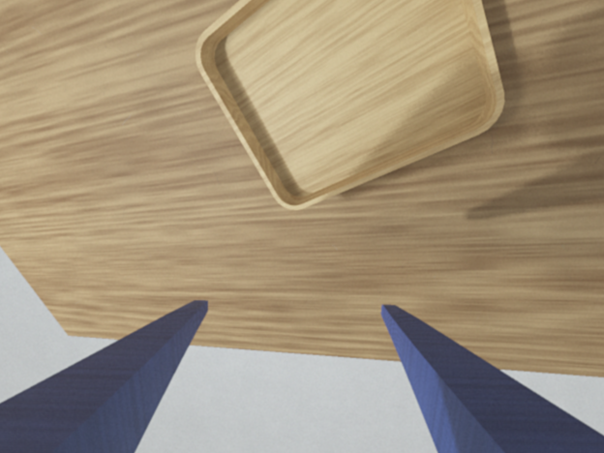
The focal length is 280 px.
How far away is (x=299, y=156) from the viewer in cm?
18.8

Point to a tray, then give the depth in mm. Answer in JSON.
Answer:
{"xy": [349, 84], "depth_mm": 162}

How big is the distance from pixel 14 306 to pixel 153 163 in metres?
2.500

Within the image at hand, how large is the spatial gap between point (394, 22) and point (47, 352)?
114.88 inches

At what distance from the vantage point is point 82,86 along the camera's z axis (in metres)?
0.204

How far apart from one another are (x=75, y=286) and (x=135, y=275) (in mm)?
99

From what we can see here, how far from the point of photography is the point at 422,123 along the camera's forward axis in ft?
0.534

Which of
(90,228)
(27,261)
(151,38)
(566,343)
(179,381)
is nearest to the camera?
(151,38)

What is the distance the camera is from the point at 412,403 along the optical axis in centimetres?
139.3

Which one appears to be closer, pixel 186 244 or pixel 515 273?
pixel 515 273

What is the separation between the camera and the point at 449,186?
17.8 cm

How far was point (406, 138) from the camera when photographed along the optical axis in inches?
6.63

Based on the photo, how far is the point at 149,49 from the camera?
18.1 cm

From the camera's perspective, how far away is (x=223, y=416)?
191.0cm

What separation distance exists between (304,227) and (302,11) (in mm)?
134

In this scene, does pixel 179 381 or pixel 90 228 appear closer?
pixel 90 228

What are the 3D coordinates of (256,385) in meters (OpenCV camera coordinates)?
(-0.268, 0.932, 1.639)

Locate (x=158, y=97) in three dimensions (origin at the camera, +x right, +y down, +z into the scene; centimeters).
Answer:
(-10.0, -9.0, 19.4)
